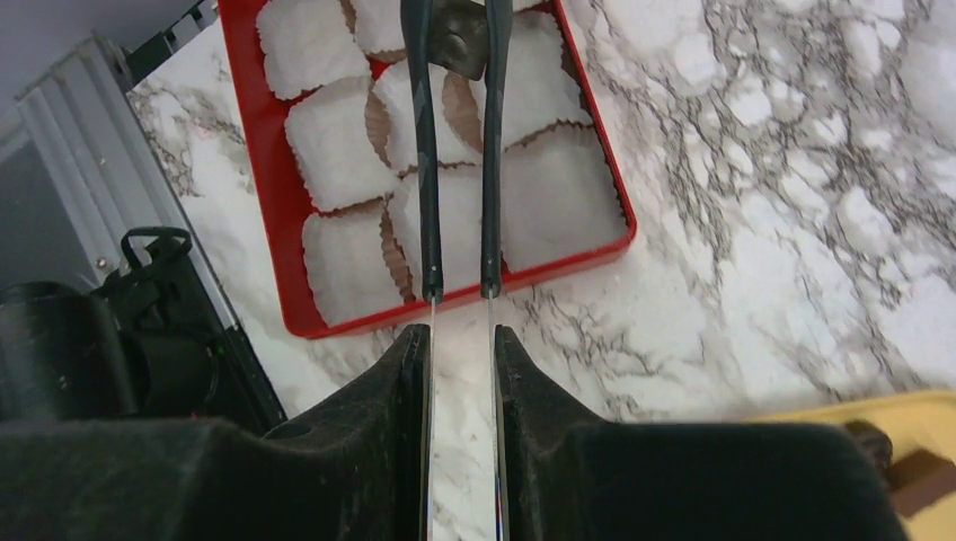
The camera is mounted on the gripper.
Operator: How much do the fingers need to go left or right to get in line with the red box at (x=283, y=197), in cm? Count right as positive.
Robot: -12.0
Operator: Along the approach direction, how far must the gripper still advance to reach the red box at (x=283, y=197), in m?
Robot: 0.154
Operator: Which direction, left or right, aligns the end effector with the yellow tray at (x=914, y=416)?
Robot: right
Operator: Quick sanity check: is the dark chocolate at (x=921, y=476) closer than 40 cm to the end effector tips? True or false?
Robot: true
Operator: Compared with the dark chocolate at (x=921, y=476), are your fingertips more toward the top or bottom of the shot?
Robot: top
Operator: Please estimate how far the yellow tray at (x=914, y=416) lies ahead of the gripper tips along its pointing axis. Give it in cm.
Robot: 2.4
